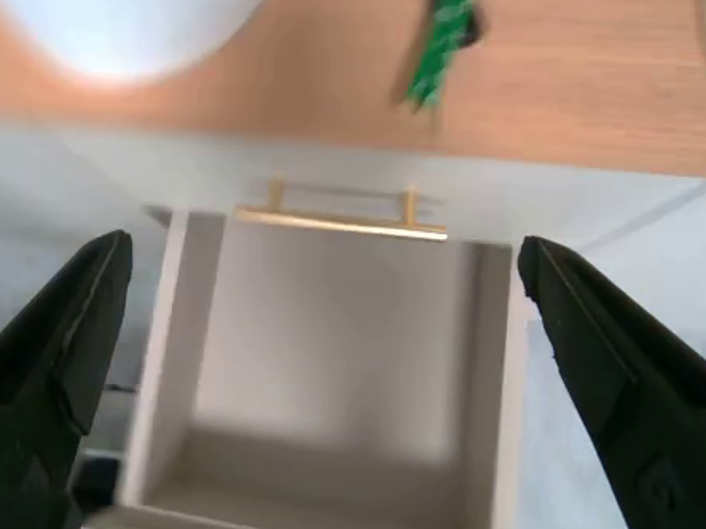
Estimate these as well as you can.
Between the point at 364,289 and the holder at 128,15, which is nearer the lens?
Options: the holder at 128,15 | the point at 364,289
the holder at 128,15
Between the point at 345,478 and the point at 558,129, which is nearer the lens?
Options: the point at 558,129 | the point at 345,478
the point at 558,129
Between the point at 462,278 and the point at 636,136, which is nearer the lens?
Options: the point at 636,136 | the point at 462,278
the point at 636,136
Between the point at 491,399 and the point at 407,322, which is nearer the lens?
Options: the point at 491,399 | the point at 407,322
the point at 491,399
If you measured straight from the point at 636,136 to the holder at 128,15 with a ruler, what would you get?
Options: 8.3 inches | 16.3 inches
8.3 inches
